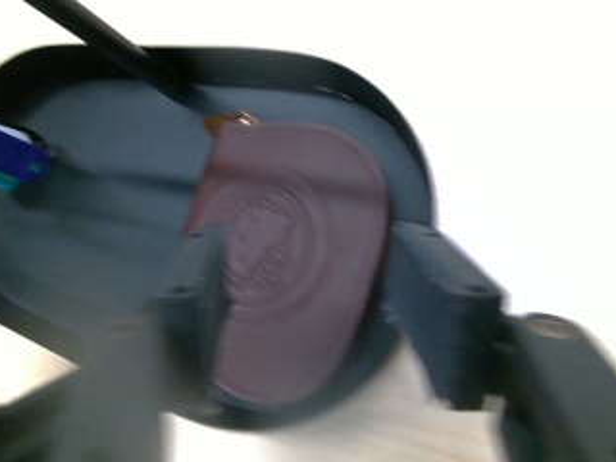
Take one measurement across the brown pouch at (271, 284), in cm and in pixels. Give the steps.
Real size ≈ 10.8 cm
Endpoints: (239, 400), (317, 126)
Size in pixels = √((317 − 239)² + (400 − 126)²) = 285 px
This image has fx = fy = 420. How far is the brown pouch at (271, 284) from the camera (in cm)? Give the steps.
Depth = focal length × real size / size in pixels = 420 × 10.8 / 285 = 15.9 cm
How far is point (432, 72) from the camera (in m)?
0.177
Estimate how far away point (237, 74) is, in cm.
20.4
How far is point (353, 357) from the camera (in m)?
0.160
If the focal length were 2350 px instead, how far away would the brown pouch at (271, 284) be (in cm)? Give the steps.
Depth = focal length × real size / size in pixels = 2350 × 10.8 / 285 = 89.1 cm
